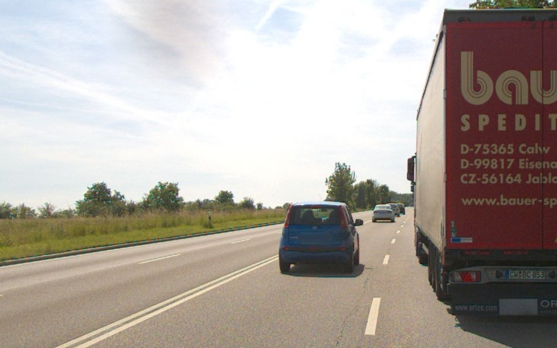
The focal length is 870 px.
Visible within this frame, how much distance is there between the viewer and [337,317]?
39.2 feet

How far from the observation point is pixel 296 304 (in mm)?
13448

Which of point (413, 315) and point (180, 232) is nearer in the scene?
point (413, 315)

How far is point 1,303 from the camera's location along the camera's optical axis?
46.1 ft

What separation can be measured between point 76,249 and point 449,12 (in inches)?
772

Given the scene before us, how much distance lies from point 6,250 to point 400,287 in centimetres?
1415

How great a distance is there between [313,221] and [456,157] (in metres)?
8.08

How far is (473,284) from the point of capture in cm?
1093

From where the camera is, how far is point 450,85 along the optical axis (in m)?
10.8

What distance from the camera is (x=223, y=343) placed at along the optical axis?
968cm

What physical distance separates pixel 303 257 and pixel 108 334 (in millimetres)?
8058

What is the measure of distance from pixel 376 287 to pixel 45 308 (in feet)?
19.8

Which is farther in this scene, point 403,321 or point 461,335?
point 403,321

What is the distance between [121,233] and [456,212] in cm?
2842

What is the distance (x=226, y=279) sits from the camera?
1772 cm

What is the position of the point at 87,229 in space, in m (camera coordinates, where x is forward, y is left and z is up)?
(34.89, 7.54, -2.07)

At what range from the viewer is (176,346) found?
31.5 ft

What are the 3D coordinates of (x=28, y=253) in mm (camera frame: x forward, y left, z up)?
(25009, 7036, -2157)

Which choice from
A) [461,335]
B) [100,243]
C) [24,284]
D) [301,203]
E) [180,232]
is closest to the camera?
[461,335]

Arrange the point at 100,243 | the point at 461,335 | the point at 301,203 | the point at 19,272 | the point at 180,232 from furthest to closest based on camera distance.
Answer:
the point at 180,232, the point at 100,243, the point at 19,272, the point at 301,203, the point at 461,335

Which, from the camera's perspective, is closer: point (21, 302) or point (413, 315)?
point (413, 315)

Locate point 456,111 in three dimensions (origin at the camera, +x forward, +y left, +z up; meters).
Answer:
(10.89, -2.24, 0.75)

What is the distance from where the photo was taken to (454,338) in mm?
10061
